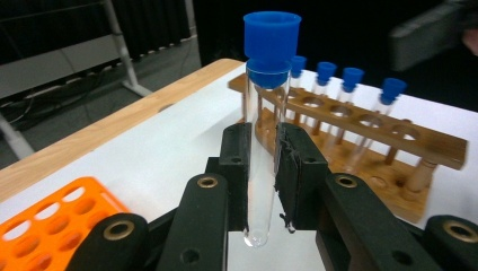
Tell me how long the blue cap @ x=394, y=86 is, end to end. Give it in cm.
2.2 centimetres.
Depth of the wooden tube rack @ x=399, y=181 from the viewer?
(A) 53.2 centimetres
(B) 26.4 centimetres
(B)
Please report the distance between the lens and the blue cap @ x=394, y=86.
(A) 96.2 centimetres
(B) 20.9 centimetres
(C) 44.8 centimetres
(B)
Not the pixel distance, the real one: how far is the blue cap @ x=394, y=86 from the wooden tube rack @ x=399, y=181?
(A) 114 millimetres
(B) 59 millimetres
(A)
